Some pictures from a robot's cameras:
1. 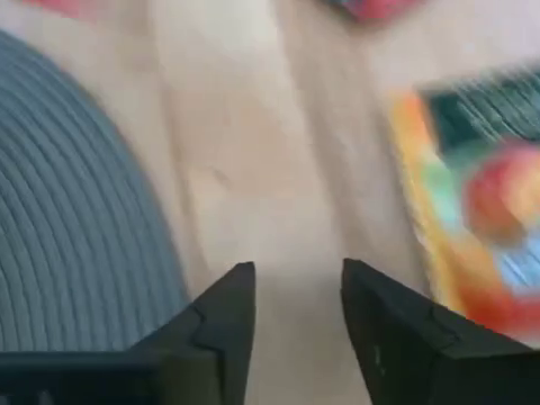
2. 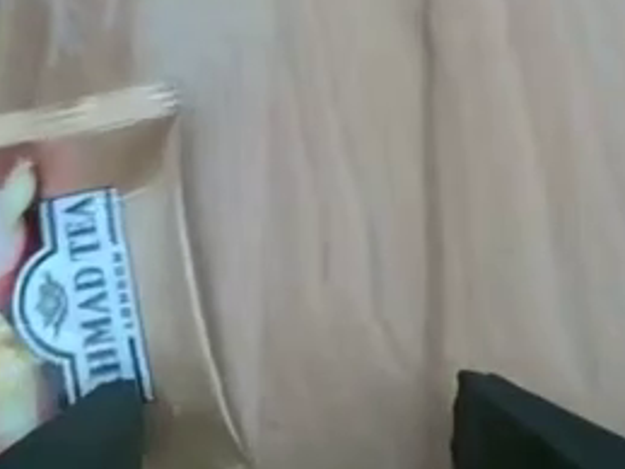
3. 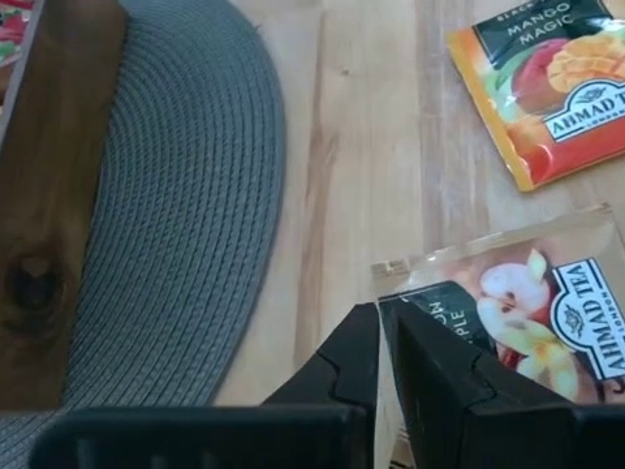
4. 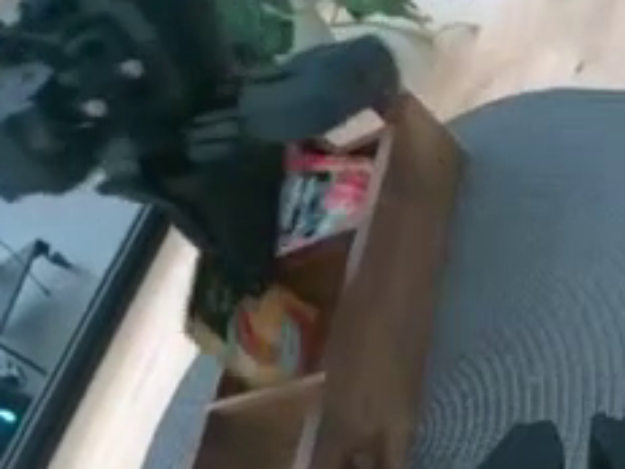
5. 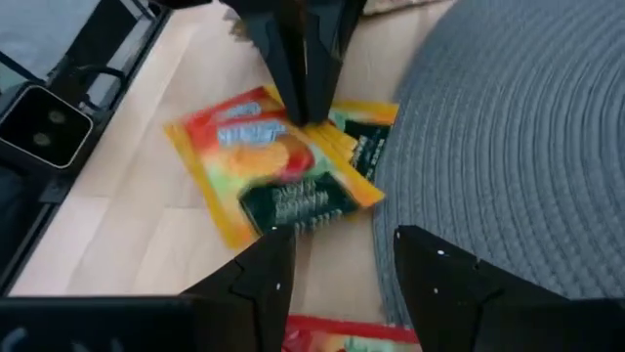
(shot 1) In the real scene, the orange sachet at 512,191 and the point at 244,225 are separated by 3.1 in, point to point.
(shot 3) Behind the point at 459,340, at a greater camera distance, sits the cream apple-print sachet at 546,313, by 1.4 in.
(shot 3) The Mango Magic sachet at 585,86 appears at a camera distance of 5.1 in.
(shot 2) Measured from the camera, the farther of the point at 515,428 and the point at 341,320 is the point at 341,320.
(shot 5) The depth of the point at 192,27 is 10.7 in.
